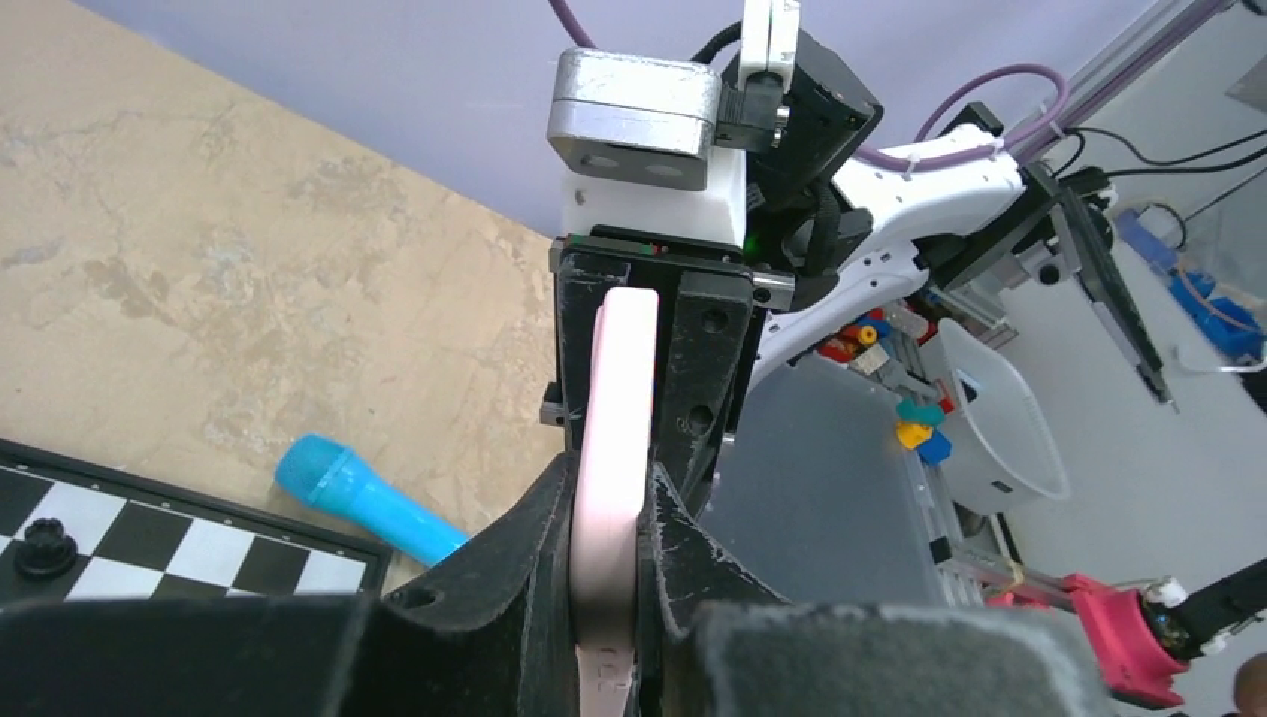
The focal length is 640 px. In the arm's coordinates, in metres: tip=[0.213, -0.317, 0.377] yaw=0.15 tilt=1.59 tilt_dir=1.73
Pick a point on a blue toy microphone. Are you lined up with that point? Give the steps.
Blue toy microphone: at (323, 474)
Where the gripper would land, going straight down: below the picture
Error right in the picture ≈ -0.053 m
Error up in the picture ≈ 0.156 m
Picture right, in the arm's axes = (cos(yaw), sin(yaw)) = (cos(0.15), sin(0.15)) = (0.989, 0.149)
Picture up, in the arm's axes = (-sin(yaw), cos(yaw)) = (-0.149, 0.989)
Move = error right × picture right + error up × picture up = -0.053 × (0.989, 0.149) + 0.156 × (-0.149, 0.989) = (-0.076, 0.146) m
Target = tip + move = (0.213, -0.317) + (-0.076, 0.146) = (0.137, -0.171) m
Length of the move = √((-0.076)² + 0.146²) = 0.165 m
Lined up (within 0.02 m)? 0.165 ≥ 0.02, so no
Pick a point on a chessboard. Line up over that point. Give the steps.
Chessboard: at (165, 541)
Where the gripper would land, going straight down: below the picture
Error right in the picture ≈ -0.123 m
Error up in the picture ≈ 0.098 m
Picture right, in the arm's axes = (cos(yaw), sin(yaw)) = (cos(0.15), sin(0.15)) = (0.989, 0.149)
Picture up, in the arm's axes = (-sin(yaw), cos(yaw)) = (-0.149, 0.989)
Move = error right × picture right + error up × picture up = -0.123 × (0.989, 0.149) + 0.098 × (-0.149, 0.989) = (-0.136, 0.079) m
Target = tip + move = (0.213, -0.317) + (-0.136, 0.079) = (0.077, -0.238) m
Length of the move = √((-0.136)² + 0.079²) = 0.157 m
Lined up before moving (within 0.02 m)? 0.157 ≥ 0.02, so no
